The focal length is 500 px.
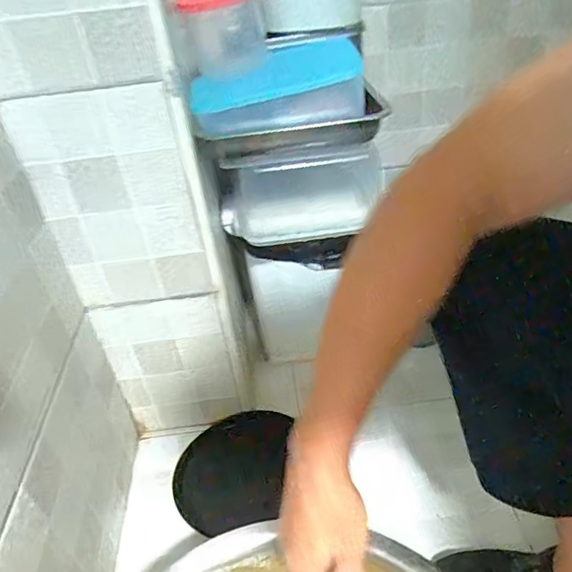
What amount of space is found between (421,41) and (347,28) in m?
0.260

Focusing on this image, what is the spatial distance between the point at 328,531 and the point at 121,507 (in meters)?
0.483

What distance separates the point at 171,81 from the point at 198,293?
0.999 ft

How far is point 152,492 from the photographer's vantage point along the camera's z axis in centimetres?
86.5

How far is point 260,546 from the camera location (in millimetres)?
592

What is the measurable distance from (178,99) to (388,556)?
0.595 meters

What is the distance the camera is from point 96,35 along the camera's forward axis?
0.600 m

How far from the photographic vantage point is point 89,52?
2.098ft

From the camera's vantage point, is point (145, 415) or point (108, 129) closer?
point (108, 129)

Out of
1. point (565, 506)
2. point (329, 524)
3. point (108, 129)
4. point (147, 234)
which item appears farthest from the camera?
point (147, 234)

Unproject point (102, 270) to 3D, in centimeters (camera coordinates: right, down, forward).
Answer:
(-25.9, -2.0, 71.6)

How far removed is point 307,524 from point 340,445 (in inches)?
2.65

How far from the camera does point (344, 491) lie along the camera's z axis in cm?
39.7

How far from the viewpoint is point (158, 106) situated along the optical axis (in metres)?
0.592

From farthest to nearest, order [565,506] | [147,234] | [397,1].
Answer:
1. [397,1]
2. [147,234]
3. [565,506]

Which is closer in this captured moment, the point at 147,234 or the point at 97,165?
the point at 97,165

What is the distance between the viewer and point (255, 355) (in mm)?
1021

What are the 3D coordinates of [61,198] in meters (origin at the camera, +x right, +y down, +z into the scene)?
(-0.284, -0.109, 0.647)

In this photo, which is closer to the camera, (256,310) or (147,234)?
(147,234)

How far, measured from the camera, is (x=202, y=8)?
25.96 inches

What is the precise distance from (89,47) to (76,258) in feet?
0.870

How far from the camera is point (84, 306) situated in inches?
29.09

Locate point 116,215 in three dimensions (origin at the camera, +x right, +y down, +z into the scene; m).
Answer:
(-0.226, -0.093, 0.682)
